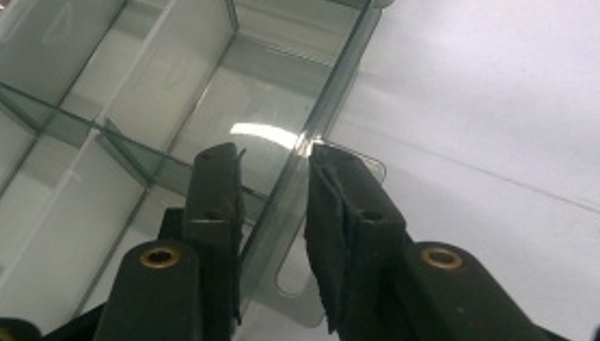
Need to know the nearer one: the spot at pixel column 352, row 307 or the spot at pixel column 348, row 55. spot at pixel column 352, row 307
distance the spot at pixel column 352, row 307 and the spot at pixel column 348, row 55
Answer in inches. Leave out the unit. 2.5
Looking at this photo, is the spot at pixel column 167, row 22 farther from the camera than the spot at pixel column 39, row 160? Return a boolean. false
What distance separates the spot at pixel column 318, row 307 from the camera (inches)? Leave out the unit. 5.3
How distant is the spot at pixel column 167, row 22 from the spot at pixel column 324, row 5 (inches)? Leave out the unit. 2.7
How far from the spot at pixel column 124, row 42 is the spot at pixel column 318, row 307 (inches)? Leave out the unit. 4.6
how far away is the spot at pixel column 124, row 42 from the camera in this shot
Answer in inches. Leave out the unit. 6.7
